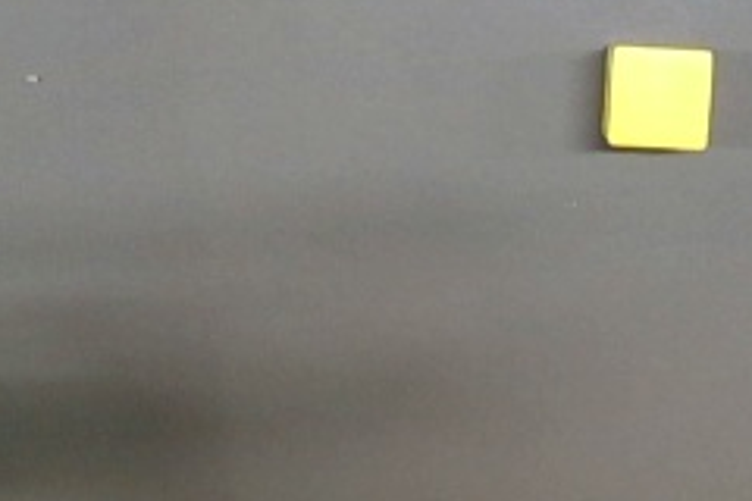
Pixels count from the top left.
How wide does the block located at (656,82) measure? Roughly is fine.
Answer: Around 2 inches
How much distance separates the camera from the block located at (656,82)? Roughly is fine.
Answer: Around 24 inches
